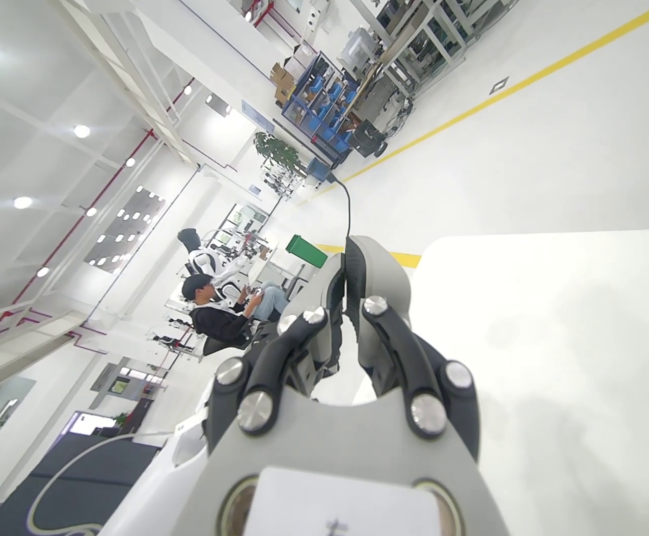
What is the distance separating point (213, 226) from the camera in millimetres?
6547

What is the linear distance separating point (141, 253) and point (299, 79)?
5.657 metres

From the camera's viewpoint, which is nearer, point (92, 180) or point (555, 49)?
point (555, 49)

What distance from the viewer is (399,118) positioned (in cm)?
317.1

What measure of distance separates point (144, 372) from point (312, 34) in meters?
8.258

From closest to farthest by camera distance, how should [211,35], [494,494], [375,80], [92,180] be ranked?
[494,494] → [375,80] → [211,35] → [92,180]

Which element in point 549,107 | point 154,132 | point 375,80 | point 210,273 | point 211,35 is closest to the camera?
point 549,107

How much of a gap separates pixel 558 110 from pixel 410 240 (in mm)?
1112

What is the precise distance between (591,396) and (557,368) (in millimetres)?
33

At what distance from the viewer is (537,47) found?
1.477 m

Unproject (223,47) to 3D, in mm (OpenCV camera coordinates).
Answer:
(-1761, -3900, 3894)

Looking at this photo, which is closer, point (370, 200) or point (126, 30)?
point (370, 200)

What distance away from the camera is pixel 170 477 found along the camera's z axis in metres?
0.241

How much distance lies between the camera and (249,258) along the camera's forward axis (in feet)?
8.612

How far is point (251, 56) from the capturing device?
13.137 ft

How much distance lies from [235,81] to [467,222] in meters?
4.878

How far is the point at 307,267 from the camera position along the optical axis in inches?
122.13

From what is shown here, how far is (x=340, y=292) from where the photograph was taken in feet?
0.361

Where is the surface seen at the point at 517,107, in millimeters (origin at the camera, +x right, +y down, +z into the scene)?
(1348, -1119, 1385)

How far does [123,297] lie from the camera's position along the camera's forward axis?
20.436 ft

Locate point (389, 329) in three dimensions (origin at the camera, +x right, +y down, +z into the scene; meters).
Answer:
(0.023, 0.020, 0.077)

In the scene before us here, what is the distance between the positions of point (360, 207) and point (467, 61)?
2.056 metres

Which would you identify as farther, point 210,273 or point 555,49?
point 210,273
